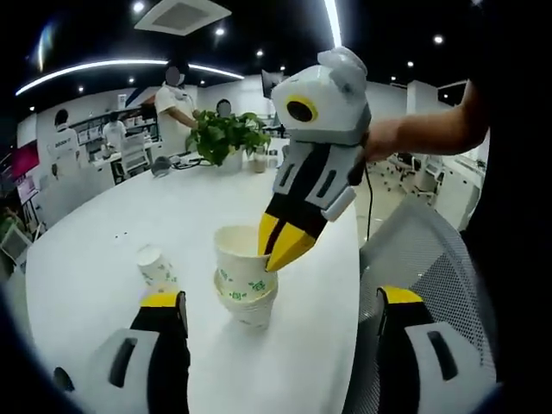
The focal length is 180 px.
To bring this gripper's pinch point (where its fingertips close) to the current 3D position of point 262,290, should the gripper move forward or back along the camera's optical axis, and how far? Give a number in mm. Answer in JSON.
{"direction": "forward", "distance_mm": 40}

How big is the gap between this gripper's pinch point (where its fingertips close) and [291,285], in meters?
0.20

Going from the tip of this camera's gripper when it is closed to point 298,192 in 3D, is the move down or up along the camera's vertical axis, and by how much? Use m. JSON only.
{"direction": "up", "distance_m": 0.063}

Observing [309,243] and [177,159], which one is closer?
[309,243]

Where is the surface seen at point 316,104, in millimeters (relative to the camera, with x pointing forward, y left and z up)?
(120, -27, 76)

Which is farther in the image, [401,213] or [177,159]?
[177,159]

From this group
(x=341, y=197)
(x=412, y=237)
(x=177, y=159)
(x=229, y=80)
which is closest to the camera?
(x=341, y=197)

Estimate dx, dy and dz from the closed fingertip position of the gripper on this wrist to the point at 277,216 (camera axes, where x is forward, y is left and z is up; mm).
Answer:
(40, 0, 42)

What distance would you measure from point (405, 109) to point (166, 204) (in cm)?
589.7

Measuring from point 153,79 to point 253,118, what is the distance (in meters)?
5.65

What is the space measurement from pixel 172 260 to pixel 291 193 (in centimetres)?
31.9

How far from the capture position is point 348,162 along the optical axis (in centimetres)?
14.0

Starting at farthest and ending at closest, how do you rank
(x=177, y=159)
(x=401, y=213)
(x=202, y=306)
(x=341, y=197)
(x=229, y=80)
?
(x=229, y=80), (x=177, y=159), (x=401, y=213), (x=202, y=306), (x=341, y=197)

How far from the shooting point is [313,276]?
31.9 centimetres

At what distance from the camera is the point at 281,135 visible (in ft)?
7.58

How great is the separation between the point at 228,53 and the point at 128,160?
3.64m

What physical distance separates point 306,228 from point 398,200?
294.0 centimetres

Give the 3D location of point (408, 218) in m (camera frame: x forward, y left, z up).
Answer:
(0.292, -0.250, -0.023)

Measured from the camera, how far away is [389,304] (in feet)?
0.24

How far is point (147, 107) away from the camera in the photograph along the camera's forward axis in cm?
262.4

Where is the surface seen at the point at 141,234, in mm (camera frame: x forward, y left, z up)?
(397, 389, -77)

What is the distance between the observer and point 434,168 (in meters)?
2.08

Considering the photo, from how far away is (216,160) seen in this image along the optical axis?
2.550 feet

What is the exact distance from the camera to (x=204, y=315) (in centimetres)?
23.4

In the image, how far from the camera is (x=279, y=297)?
27.7 centimetres

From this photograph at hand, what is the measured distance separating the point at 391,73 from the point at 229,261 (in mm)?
5786

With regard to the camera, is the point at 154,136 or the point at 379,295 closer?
the point at 379,295
